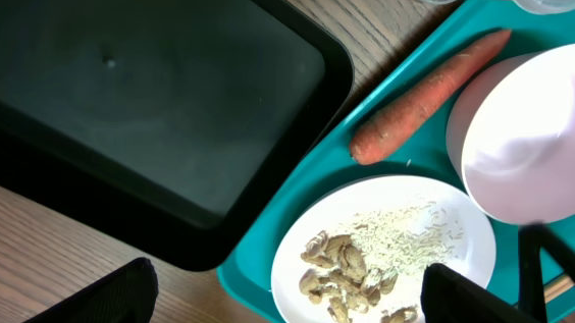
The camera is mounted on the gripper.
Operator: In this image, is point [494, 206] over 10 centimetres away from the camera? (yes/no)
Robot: Yes.
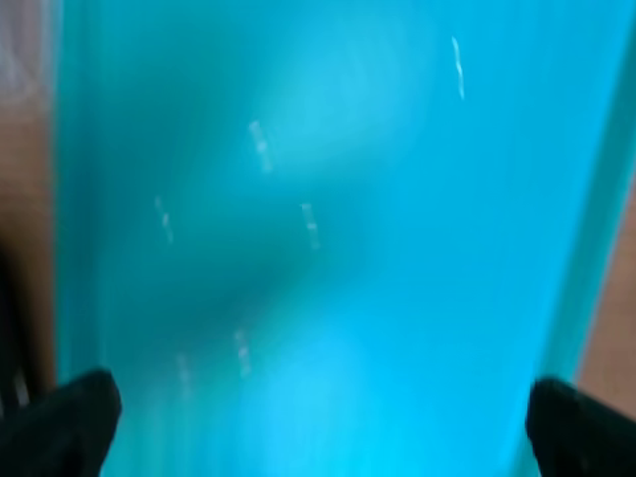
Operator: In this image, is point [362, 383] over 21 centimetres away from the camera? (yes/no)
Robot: Yes.
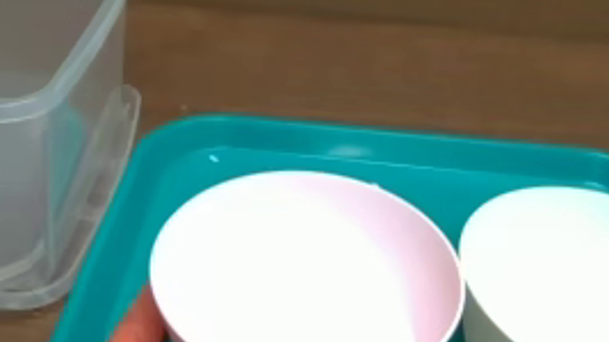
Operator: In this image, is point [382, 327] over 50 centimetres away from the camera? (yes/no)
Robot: No.
